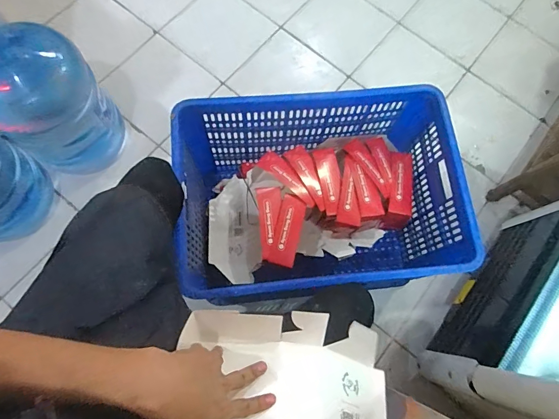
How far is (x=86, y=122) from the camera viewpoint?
95.7 cm

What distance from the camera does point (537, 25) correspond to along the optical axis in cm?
141.0

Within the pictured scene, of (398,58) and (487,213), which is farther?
(398,58)

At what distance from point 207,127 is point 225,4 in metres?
0.680

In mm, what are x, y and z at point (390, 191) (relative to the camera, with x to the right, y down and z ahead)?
(268, -43, 924)

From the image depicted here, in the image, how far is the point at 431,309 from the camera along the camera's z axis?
1080 millimetres

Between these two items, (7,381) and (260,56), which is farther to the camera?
(260,56)

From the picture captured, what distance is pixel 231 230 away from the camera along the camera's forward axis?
3.253ft

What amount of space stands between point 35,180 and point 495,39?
1.579m

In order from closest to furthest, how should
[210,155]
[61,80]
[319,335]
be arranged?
[319,335]
[61,80]
[210,155]

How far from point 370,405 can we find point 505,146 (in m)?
1.110

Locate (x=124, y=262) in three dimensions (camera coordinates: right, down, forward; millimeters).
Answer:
(-214, 73, 524)

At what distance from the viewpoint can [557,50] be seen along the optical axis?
54.29 inches

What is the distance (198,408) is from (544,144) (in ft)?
4.022

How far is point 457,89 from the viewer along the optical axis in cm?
132.5

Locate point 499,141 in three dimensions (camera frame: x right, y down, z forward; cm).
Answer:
(75.0, -23.2, 129.9)

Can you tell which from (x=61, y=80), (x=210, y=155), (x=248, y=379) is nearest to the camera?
(x=248, y=379)

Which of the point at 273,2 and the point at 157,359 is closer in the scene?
the point at 157,359

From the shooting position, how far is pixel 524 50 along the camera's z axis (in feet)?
4.513

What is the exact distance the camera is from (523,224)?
0.999 meters

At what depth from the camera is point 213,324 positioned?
1.630 feet

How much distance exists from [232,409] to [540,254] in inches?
31.27

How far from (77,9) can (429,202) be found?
1.252 m
